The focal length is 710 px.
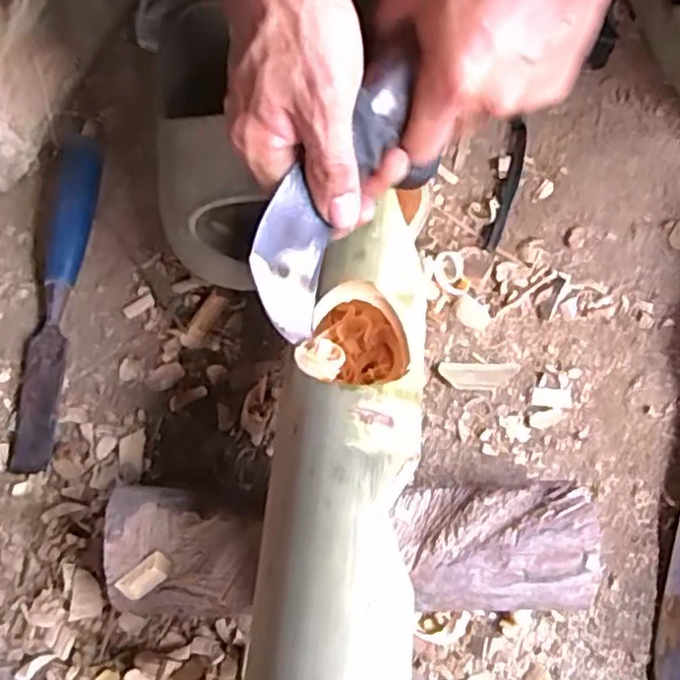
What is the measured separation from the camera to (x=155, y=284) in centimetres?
51.3

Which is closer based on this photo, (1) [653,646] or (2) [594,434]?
(1) [653,646]

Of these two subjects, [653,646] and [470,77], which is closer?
[470,77]

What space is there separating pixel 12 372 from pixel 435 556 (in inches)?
12.10

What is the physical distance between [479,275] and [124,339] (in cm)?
24.7

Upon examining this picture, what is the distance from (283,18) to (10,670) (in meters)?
0.379

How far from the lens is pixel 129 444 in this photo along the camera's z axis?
0.462 metres

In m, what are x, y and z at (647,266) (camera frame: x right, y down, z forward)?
(0.215, -0.050, 0.498)

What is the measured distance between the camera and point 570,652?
0.399m

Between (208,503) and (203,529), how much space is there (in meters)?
0.016

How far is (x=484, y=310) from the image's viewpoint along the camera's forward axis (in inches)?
19.43

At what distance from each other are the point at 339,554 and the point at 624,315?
29.0cm

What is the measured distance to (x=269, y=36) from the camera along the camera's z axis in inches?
12.28

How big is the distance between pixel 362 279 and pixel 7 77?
29.3 centimetres

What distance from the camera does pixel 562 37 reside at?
33.6 cm

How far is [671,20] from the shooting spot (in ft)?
1.845

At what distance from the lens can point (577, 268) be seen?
502 millimetres

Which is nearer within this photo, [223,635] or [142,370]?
[223,635]

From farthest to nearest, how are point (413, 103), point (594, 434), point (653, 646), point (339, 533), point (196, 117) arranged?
point (196, 117), point (594, 434), point (653, 646), point (413, 103), point (339, 533)

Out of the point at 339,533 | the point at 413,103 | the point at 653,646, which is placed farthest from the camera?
the point at 653,646

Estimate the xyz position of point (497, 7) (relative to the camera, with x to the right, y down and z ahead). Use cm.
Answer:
(6.7, -13.7, 31.9)

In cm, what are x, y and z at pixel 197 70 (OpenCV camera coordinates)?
(-9.8, -18.3, 53.6)

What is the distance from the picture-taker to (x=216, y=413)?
470 mm
